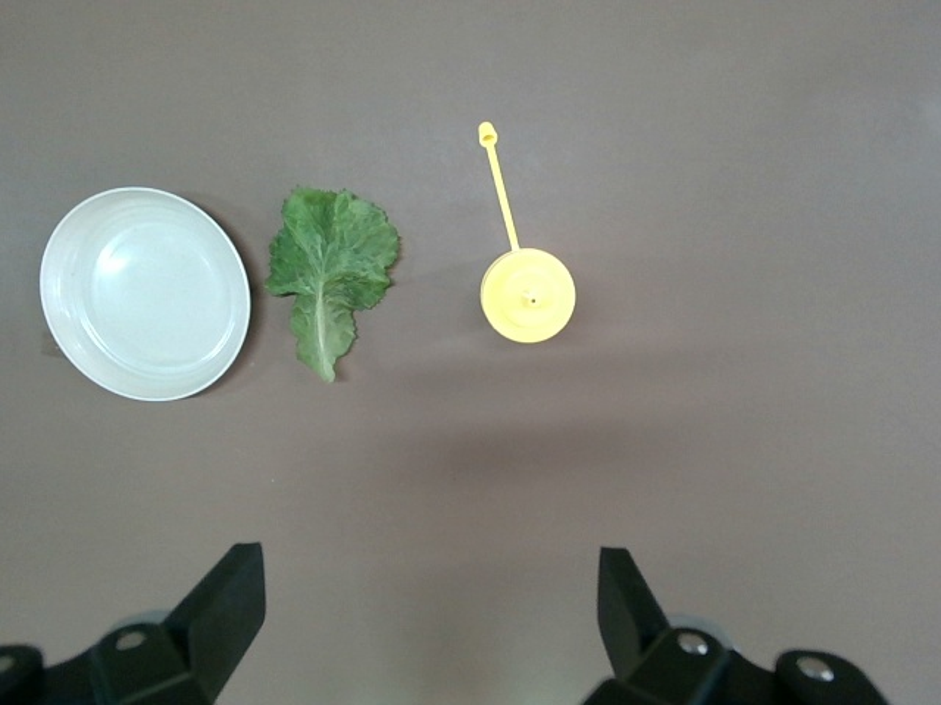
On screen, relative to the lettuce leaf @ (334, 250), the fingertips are lower.
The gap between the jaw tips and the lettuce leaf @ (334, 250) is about 40.6 centimetres.
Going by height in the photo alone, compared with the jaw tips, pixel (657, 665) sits lower.
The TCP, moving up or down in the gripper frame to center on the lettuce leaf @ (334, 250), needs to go 11.3 centimetres up.
